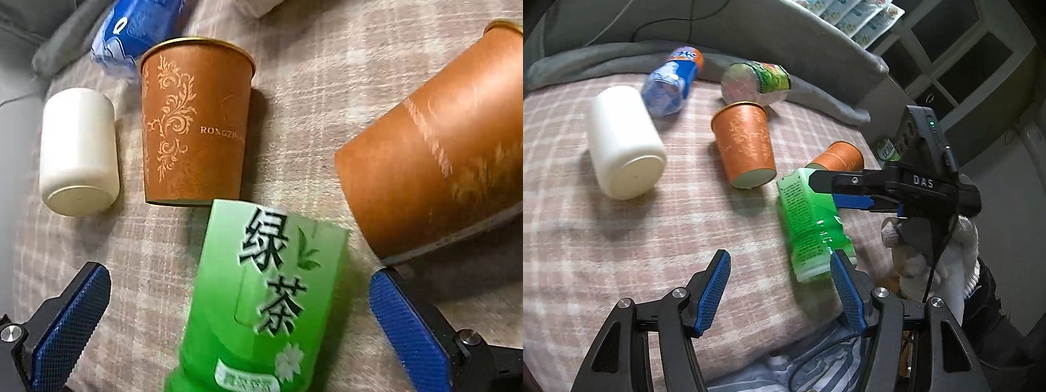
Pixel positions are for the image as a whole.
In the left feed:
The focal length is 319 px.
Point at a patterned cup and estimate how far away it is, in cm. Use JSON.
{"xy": [195, 123], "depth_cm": 15.2}
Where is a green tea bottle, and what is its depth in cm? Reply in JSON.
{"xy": [260, 331], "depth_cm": 10.0}
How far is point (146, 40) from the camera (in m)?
0.235
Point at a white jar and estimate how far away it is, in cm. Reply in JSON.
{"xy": [77, 151], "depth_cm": 22.2}
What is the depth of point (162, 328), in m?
0.194
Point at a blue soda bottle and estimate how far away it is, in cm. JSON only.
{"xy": [146, 7], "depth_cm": 23.2}
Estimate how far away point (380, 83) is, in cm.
15.3
